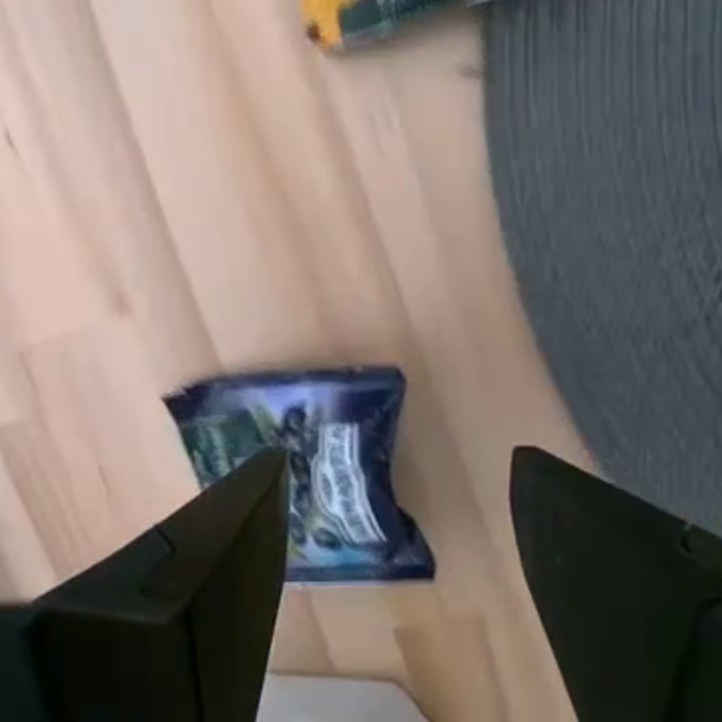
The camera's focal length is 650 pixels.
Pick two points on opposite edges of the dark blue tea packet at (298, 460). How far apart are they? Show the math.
Real size ≈ 5.9 cm
Edges: (293, 373), (305, 579)
Size in pixels = √((305 - 293)² + (579 - 373)²) = 206 px
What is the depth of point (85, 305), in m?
0.196
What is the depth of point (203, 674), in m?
0.062
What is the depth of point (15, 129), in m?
0.190
